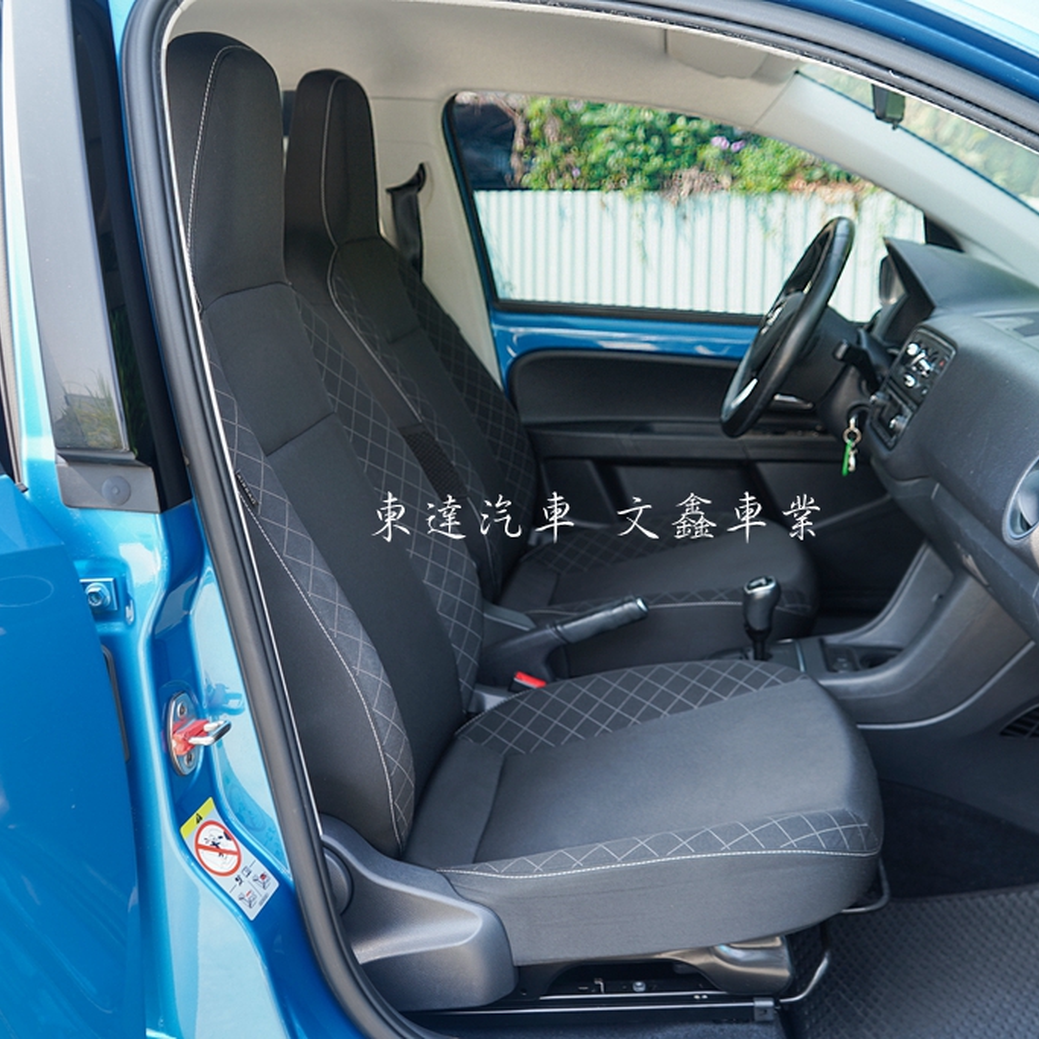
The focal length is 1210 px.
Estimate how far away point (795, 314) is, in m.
1.81
